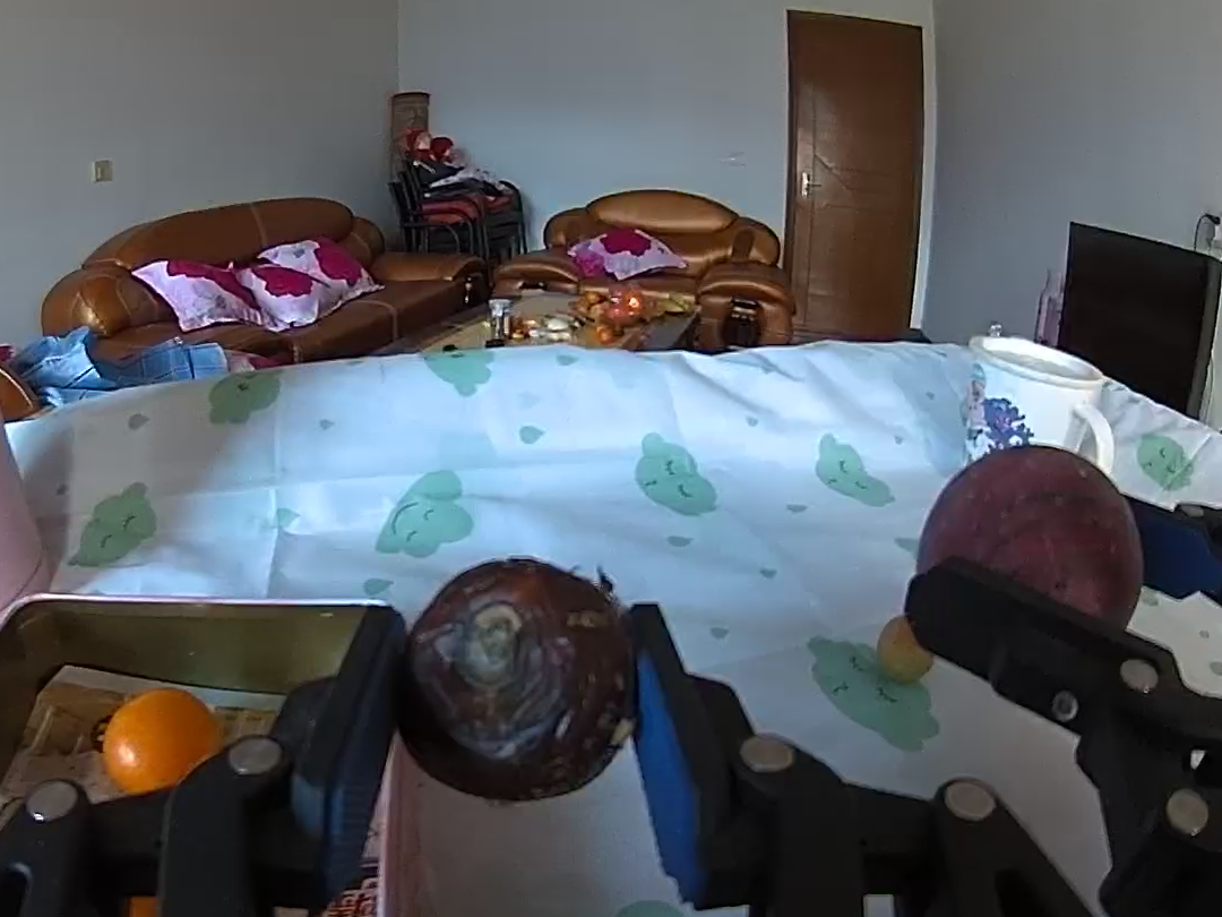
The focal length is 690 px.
Q1. If you stood in front of the camera looking at it, would the small yellow fruit at pixel (892,653) be on your left?
A1. yes

Q2. Turned a quarter turn clockwise, would the matching armchair at pixel (734,280) sit above the dark brown round fruit at pixel (515,694) in the picture?
A2. no

Q3. If the gripper were directly over the dark brown round fruit at pixel (515,694) but should be over the small yellow fruit at pixel (892,653), which way should it shift to correct the error, left or right?
A3. right

Q4. If a depth image from this camera shows near things brighter, would the matching armchair at pixel (734,280) appear darker than the dark brown round fruit at pixel (515,694)?
A4. yes

